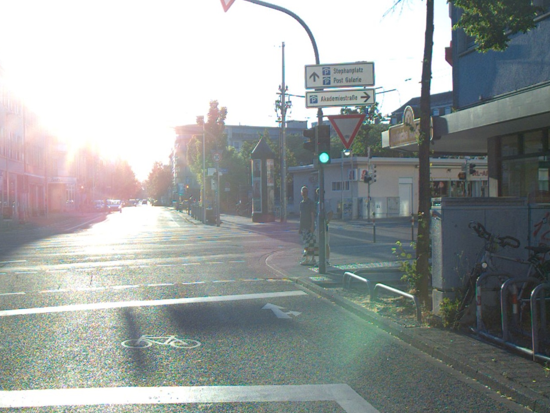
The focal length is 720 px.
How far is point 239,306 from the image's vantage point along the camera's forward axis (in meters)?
10.9

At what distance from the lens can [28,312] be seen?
9.89m

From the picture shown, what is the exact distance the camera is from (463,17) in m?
11.1

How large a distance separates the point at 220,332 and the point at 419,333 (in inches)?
91.6

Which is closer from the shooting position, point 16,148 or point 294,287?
point 294,287

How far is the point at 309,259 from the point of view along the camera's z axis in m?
18.0

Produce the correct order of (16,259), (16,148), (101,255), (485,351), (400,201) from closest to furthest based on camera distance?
(485,351) → (16,259) → (101,255) → (400,201) → (16,148)

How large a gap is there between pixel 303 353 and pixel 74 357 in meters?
2.33

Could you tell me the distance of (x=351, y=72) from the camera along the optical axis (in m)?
15.6

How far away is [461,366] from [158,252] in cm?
1536

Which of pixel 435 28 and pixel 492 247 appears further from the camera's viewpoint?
pixel 435 28

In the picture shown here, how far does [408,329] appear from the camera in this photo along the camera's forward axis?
28.5 feet

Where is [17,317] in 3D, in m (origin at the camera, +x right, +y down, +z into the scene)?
(-3.44, 1.41, 9.40)

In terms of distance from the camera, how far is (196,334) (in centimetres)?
850

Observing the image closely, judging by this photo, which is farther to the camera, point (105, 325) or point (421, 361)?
point (105, 325)

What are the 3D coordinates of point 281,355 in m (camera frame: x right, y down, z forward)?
(0.06, 1.46, 7.44)

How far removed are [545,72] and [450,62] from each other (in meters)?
4.98

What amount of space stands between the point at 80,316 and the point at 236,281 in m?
4.99

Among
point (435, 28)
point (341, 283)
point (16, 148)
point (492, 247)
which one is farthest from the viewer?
point (16, 148)

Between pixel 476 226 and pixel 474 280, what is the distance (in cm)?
61

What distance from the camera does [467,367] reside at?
698 centimetres

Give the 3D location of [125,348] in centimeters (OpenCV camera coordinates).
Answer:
(-158, 143, 752)

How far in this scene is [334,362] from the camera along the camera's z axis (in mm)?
7096
